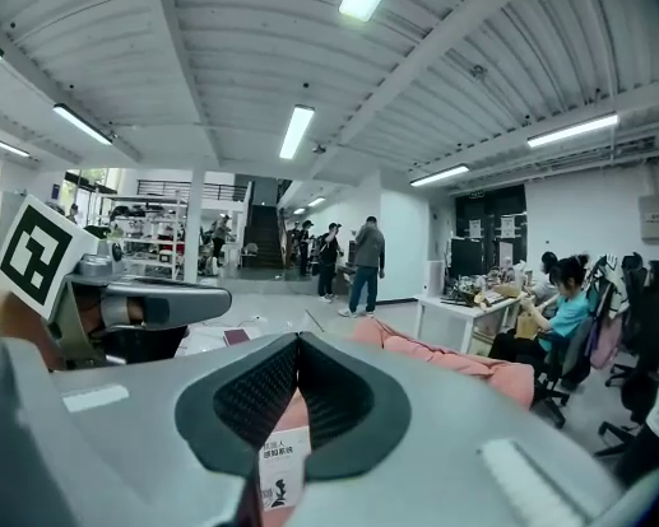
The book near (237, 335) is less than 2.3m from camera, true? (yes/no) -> yes
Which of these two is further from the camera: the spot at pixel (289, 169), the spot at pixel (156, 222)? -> I think the spot at pixel (289, 169).
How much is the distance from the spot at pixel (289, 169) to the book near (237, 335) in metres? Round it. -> Just about 3.5m.
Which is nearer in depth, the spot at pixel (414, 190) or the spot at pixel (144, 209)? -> Pretty sure it's the spot at pixel (144, 209).
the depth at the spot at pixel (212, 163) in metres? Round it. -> It's about 3.2m away.
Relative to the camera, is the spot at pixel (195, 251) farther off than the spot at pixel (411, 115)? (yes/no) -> yes
